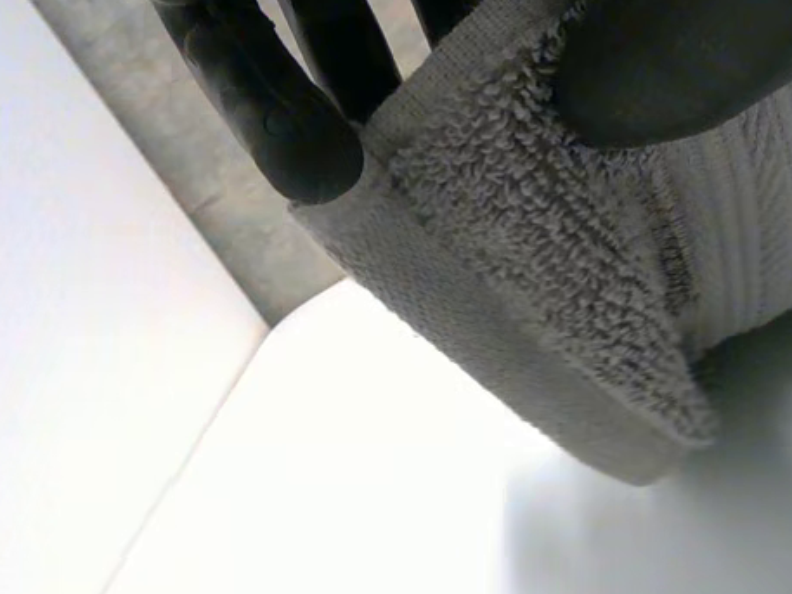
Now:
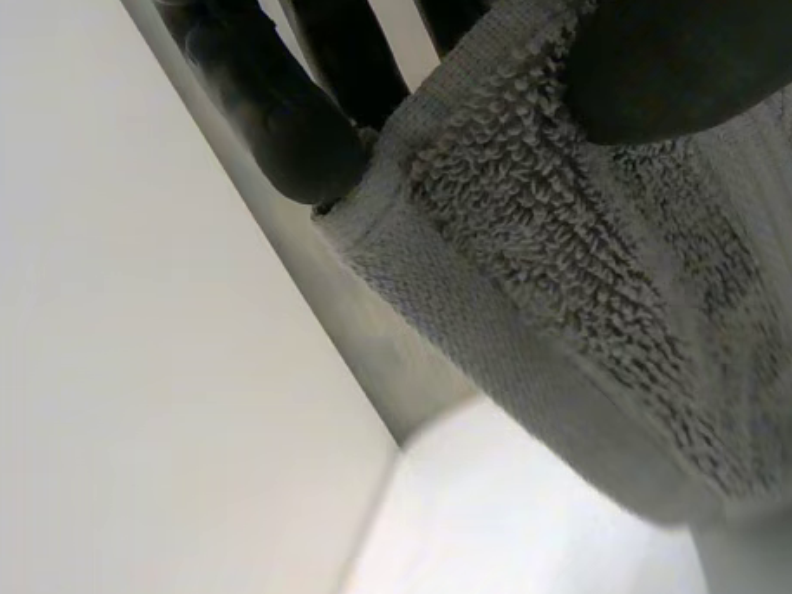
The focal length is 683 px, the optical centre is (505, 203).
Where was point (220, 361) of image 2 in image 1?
[50, 230]
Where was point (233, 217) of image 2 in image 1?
[67, 86]
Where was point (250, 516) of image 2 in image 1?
[85, 384]
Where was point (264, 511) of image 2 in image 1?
[102, 380]
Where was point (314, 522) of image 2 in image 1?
[164, 392]
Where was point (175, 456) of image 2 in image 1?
out of view
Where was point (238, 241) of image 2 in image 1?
[74, 112]
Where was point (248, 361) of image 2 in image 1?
[86, 233]
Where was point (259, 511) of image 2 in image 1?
[96, 379]
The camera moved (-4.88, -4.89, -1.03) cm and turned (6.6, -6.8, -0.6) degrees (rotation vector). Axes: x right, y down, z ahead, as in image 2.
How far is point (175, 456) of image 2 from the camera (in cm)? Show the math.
Same point in image 1: out of view, so can't triangulate
Estimated depth ≈ 44.5 cm
